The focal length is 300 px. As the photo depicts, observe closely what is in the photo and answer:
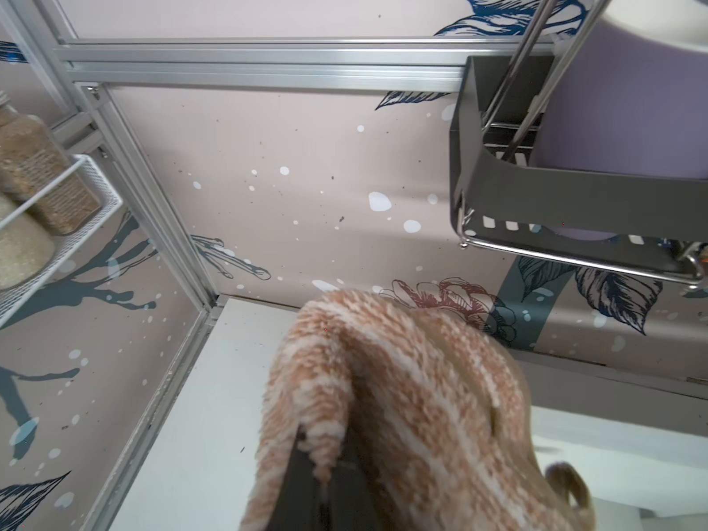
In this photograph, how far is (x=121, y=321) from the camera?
431 millimetres

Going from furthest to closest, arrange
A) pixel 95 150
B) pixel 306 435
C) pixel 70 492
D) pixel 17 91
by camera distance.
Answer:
pixel 70 492, pixel 95 150, pixel 17 91, pixel 306 435

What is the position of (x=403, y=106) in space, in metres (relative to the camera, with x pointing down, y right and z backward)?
(-0.157, 0.050, -0.318)

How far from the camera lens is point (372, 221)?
1.435ft

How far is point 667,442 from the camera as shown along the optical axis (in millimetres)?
127

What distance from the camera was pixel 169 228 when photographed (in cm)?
47.1

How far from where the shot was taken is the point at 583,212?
0.548ft

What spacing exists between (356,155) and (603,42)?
10.01 inches

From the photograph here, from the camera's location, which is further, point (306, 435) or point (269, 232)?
point (269, 232)

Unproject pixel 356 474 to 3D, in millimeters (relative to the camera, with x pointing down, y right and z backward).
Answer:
(46, 0, -72)

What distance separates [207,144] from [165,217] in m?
0.159

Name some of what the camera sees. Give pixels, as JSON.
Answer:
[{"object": "tan striped cloth", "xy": [402, 405]}]

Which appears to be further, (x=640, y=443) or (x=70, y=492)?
(x=70, y=492)

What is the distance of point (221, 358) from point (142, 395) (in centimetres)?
14.6

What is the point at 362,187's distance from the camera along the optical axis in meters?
0.396

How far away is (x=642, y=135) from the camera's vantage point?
0.142 m

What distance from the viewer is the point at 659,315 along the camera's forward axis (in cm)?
48.6

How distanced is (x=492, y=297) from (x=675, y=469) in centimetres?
39.7
